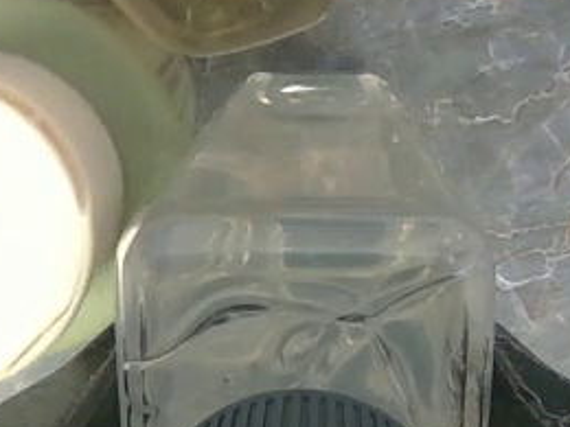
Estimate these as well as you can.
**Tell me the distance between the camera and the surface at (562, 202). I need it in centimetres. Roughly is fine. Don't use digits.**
Twenty-nine centimetres.

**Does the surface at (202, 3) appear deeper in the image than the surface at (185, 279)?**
Yes.

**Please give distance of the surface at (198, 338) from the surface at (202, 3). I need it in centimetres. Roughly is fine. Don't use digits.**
Five centimetres.

